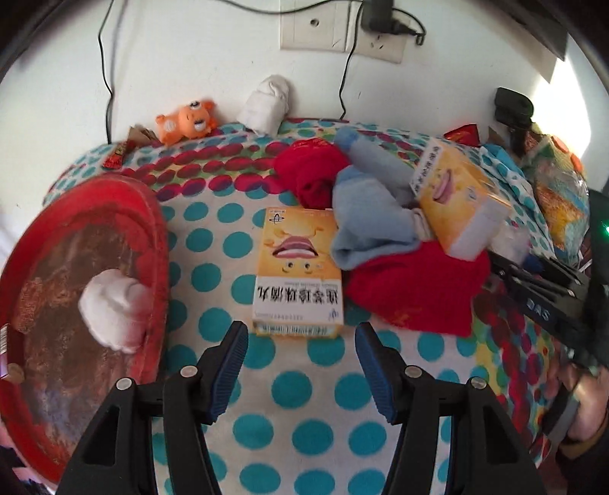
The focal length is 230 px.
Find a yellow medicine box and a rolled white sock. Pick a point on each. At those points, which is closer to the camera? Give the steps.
Yellow medicine box: pixel (299, 267), depth ≈ 13.9 cm
Rolled white sock: pixel (114, 308), depth ≈ 10.2 cm
Compare the depths: 10.2 < 13.9
Closer to the camera: rolled white sock
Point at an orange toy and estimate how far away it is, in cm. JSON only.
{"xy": [187, 120], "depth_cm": 24.0}
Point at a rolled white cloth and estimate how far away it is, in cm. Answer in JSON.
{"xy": [267, 103], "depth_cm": 23.5}
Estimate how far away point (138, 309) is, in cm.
11.4
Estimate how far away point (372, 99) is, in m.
0.280
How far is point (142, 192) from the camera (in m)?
0.160
